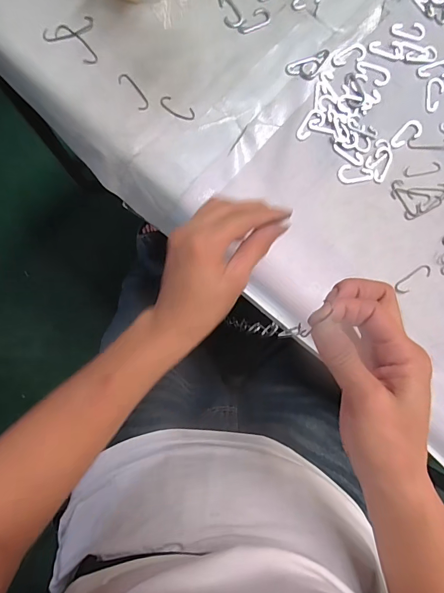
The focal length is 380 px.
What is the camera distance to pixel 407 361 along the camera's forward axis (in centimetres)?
22.1

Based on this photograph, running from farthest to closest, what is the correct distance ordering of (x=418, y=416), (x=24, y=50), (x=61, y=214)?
(x=61, y=214) → (x=24, y=50) → (x=418, y=416)

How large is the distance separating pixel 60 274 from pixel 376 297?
3.327ft

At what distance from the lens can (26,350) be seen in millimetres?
1092

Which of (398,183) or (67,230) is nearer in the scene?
(398,183)

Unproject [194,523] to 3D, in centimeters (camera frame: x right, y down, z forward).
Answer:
(-2.2, 18.3, 30.7)

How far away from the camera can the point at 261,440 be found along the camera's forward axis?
0.385 m

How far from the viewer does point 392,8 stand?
1.321ft

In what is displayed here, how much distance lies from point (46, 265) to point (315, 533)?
1.015 metres

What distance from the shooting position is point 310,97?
1.271ft

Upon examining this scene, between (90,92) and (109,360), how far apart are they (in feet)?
0.849

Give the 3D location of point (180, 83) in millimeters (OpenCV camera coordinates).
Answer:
(-41, -211, 377)

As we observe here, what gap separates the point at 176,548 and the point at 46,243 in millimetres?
981

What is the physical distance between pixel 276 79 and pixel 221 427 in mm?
361

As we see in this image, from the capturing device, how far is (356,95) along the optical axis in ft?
1.282

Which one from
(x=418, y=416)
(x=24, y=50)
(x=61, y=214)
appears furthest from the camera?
(x=61, y=214)

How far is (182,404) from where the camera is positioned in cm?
42.6

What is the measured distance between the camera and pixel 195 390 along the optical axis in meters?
0.456

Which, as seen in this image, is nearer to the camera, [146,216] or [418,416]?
[418,416]

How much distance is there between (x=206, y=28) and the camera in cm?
38.2

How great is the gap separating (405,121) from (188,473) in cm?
40.7

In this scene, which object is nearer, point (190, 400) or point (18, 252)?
point (190, 400)

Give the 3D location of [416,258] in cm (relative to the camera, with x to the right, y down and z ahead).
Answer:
(19.8, -3.8, 38.7)
